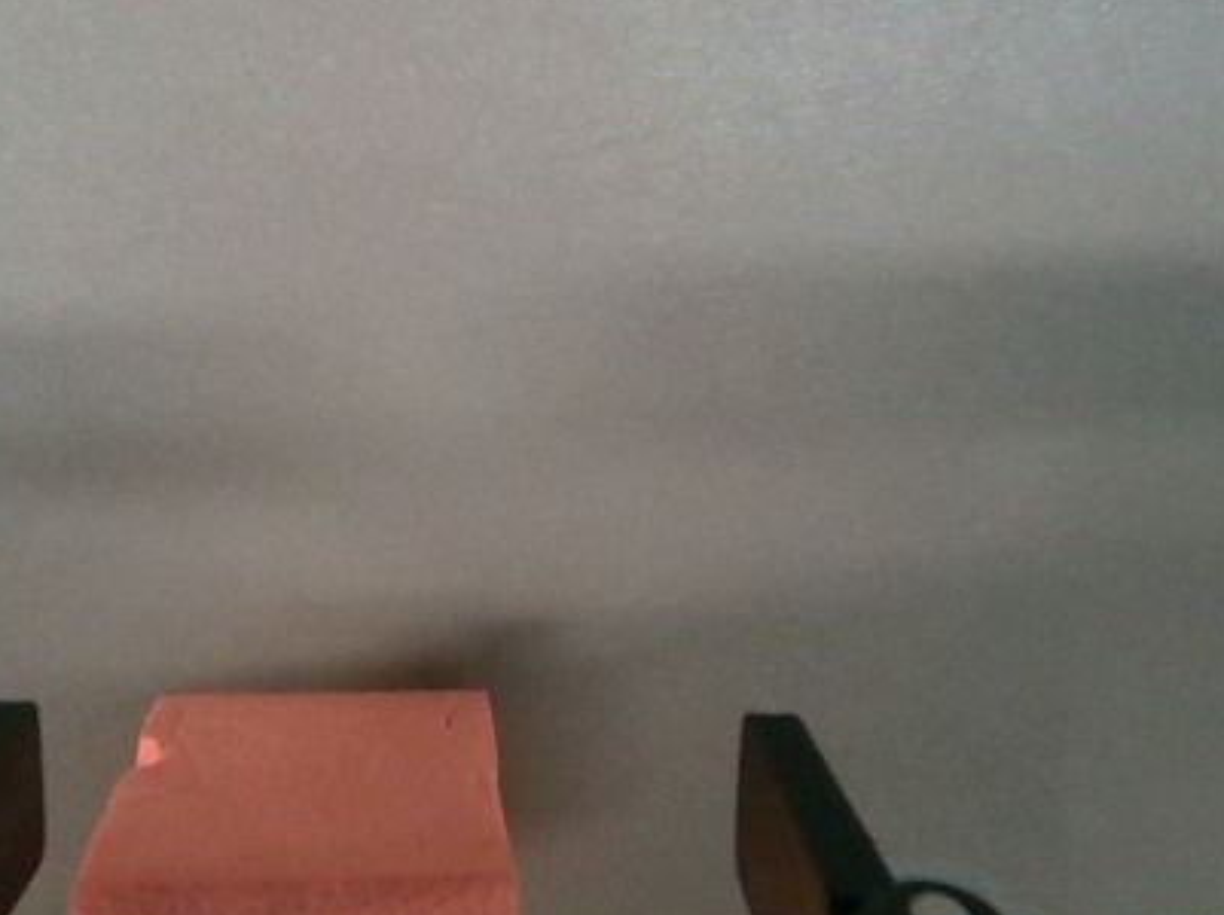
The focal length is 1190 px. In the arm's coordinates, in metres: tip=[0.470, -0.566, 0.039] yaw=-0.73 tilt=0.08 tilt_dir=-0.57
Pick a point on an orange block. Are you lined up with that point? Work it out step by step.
Orange block: at (297, 870)
Spot straight below the gripper: (393, 780)
Gap right in the image ≈ -0.012 m
Gap up in the image ≈ -0.004 m
Image right, in the arm's axes = (cos(yaw), sin(yaw)) = (cos(-0.73), sin(-0.73)) = (0.745, -0.667)
Image up, in the arm's axes = (-sin(yaw), cos(yaw)) = (0.667, 0.745)
Move = gap right × image right + gap up × image up = -0.012 × (0.745, -0.667) + (-0.004) × (0.667, 0.745) = (-0.012, 0.005) m
Goal = tip + move = (0.470, -0.566) + (-0.012, 0.005) = (0.458, -0.561) m
Distance to move = √((-0.012)² + 0.005²) = 0.013 m
Lined up (within 0.02 m)? 0.013 < 0.02, so yes
